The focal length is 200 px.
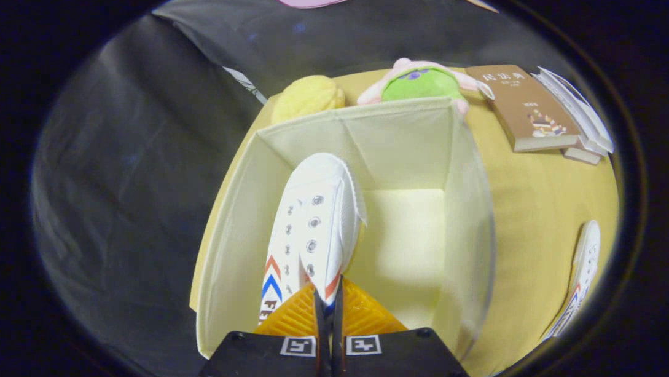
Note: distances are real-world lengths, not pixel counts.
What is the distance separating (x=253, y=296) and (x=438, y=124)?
26.3 cm

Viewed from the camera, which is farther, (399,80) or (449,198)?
(399,80)

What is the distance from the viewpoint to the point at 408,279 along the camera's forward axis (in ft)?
0.693

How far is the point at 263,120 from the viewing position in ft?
1.862

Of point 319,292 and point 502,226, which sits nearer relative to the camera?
point 319,292

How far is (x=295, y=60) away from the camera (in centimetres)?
55.4

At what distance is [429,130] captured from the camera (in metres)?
0.158

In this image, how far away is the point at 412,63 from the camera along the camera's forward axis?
0.851 ft

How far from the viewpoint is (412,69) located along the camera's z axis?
0.250 meters

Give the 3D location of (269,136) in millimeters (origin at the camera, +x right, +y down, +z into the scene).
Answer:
(-72, -67, 210)

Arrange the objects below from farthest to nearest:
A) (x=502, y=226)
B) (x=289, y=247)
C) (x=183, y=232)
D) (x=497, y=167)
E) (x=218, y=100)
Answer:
(x=218, y=100) > (x=183, y=232) > (x=497, y=167) > (x=502, y=226) > (x=289, y=247)

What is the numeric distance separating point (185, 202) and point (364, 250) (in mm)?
542

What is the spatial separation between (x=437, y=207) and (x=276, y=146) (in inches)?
8.46

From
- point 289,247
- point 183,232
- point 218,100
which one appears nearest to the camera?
point 289,247

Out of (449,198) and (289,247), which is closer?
(289,247)

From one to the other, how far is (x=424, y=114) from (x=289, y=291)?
0.186 meters

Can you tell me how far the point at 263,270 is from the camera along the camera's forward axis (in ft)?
0.635

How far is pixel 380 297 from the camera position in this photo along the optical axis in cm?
21.4

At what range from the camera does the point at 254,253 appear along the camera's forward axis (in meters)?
0.188

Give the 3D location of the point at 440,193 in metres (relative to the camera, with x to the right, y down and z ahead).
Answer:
(0.139, 0.005, 0.239)

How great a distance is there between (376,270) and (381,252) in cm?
2.8

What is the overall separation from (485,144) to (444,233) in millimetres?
184

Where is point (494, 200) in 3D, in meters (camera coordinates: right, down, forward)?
(0.222, 0.012, 0.215)
